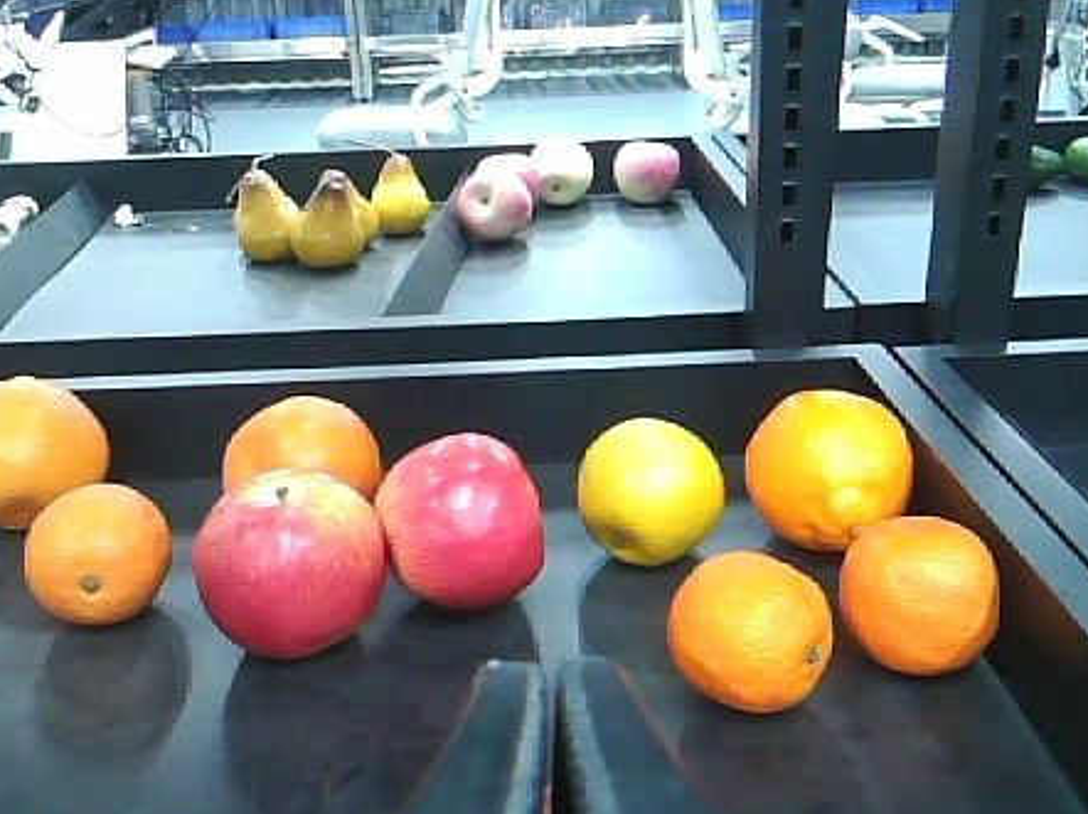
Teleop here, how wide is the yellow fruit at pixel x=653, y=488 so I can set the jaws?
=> 81 millimetres.
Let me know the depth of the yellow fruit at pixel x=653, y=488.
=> 666 millimetres.
